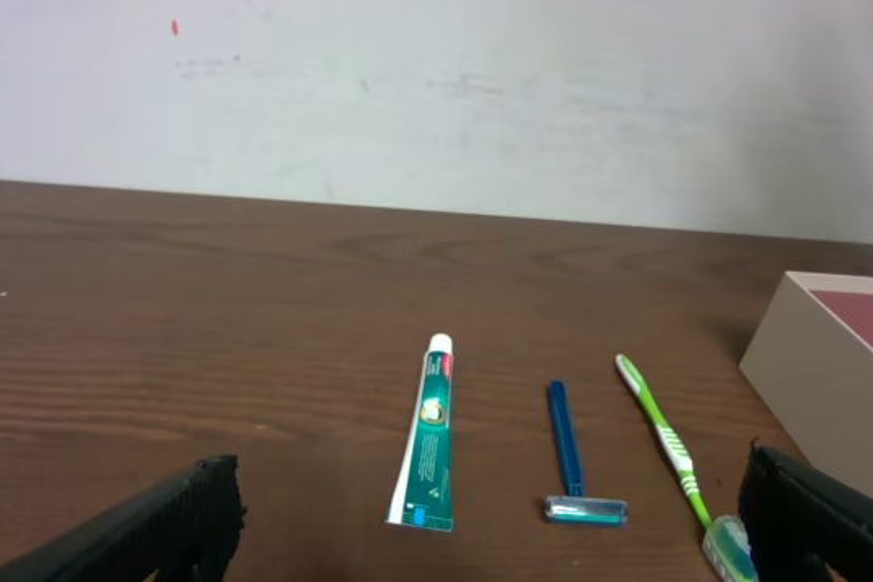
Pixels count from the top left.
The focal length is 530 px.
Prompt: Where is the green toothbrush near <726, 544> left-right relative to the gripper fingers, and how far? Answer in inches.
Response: Right: 4.9in

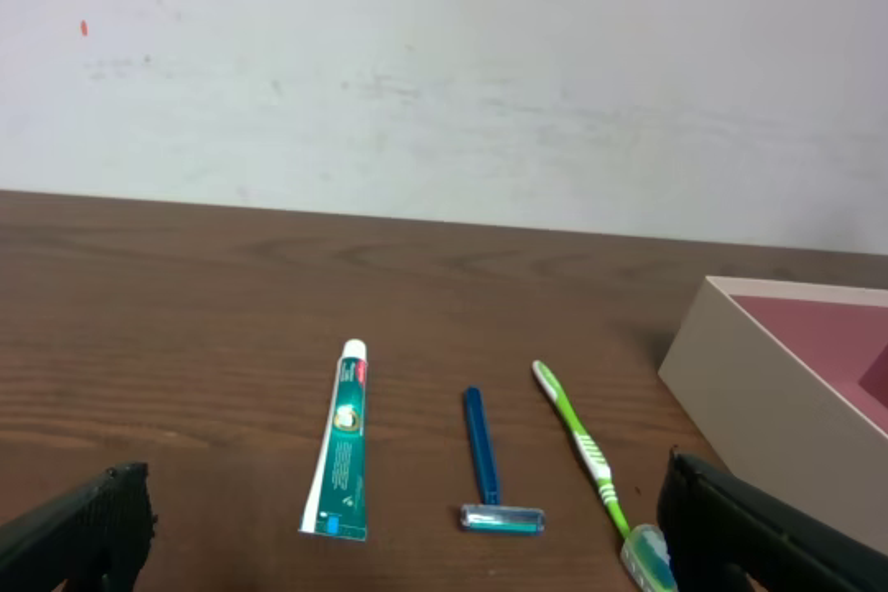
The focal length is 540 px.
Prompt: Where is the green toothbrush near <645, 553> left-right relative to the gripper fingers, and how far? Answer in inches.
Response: Right: 4.9in

